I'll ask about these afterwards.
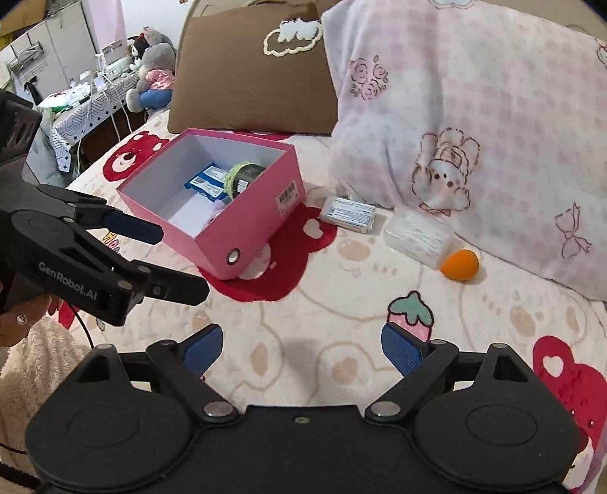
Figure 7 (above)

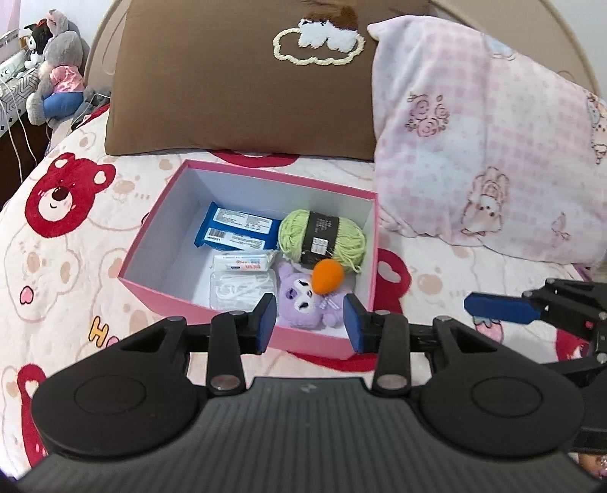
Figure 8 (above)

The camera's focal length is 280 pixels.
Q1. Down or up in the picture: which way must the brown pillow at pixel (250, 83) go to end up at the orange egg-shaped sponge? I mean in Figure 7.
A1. down

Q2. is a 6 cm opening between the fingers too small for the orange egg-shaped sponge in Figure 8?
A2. no

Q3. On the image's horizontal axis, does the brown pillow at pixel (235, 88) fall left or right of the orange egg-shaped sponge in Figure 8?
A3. left

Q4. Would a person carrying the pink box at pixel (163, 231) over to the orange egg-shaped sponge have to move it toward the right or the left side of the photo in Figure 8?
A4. right

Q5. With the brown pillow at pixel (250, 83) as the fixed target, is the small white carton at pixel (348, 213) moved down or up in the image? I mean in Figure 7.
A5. up

